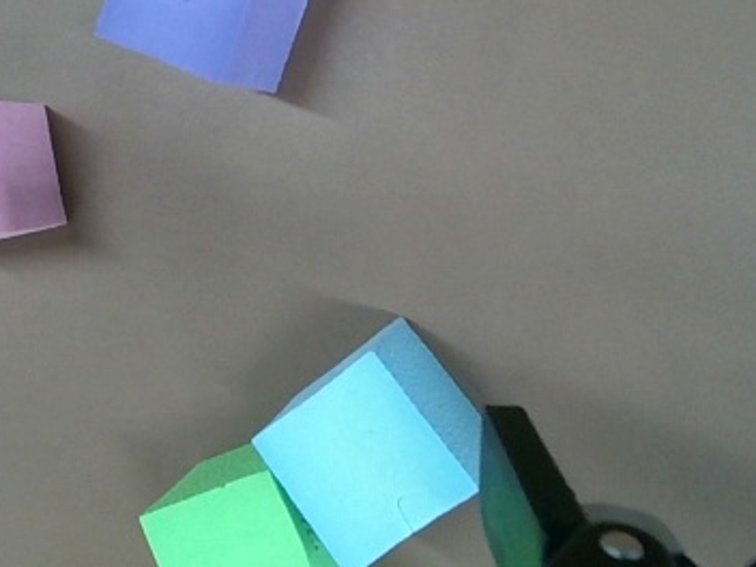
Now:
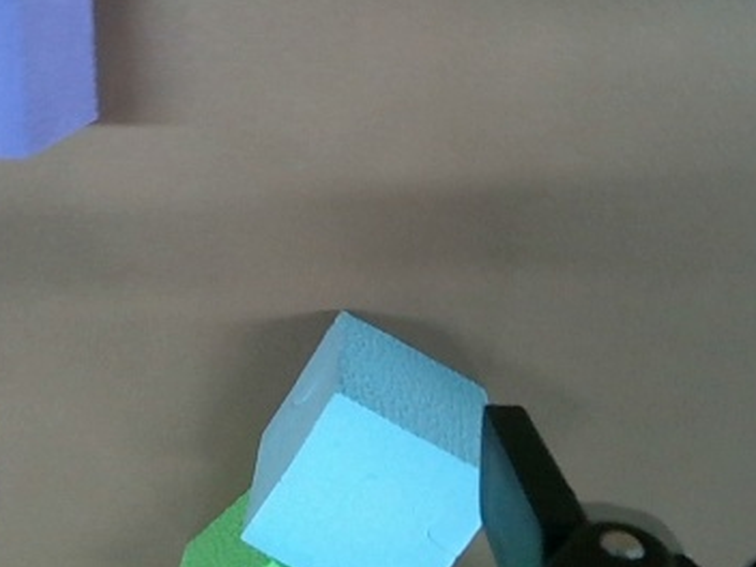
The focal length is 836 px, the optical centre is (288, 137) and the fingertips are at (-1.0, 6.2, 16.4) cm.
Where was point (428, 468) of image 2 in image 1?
[418, 444]
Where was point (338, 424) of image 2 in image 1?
[360, 376]
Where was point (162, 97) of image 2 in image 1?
[329, 94]
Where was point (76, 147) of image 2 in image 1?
[250, 107]
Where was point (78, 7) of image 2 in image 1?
[297, 2]
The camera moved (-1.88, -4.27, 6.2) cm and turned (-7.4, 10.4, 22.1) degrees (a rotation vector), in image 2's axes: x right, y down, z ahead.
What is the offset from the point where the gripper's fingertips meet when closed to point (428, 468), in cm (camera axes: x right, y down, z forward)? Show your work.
In image 1: (418, 444)
Lens distortion: small
With the camera's turn undone = (418, 444) rotated by (7.4, -10.4, -22.1) degrees = (347, 285)
Shift in y = 285 - 468 = -183 px
Pixels from centre = 285 - 137 = 148 px
Depth = (focal length * move down - pixels from centre * move ahead) / shift = (836 * (-4.27) - 148 * 6.2) / (-183) = (-3569.72 - 917.6) / (-183) = -4487.32 / (-183) = 24.5 cm
Right of the camera = (x - centre x) * depth / focal length = (428 - 288) * 24.5 / 836 = 4.1 cm
Down from the camera = (y - centre y) * depth / focal length = (468 - 137) * 24.5 / 836 = 9.7 cm
From the fingertips = (right, down, depth) - fingertips = (4.1, 9.7, 24.5) - (-1.0, 6.2, 16.4) = (5.1, 3.5, 8.1) cm
Between the fingers? no
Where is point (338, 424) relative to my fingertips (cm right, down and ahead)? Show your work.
In image 1: (360, 376)
Lens distortion: small
With the camera's turn undone = (360, 376) rotated by (7.4, -10.4, -22.1) degrees = (273, 249)
Shift in y = 249 - 424 = -175 px
Pixels from centre = 249 - 137 = 112 px
Depth = (focal length * move down - pixels from centre * move ahead) / shift = (836 * (-4.27) - 112 * 6.2) / (-175) = (-3569.72 - 694.4) / (-175) = -4264.12 / (-175) = 24.4 cm
Right of the camera = (x - centre x) * depth / focal length = (338 - 288) * 24.4 / 836 = 1.5 cm
Down from the camera = (y - centre y) * depth / focal length = (424 - 137) * 24.4 / 836 = 8.4 cm
From the fingertips = (right, down, depth) - fingertips = (1.5, 8.4, 24.4) - (-1.0, 6.2, 16.4) = (2.5, 2.2, 8.0) cm
Between the fingers? no
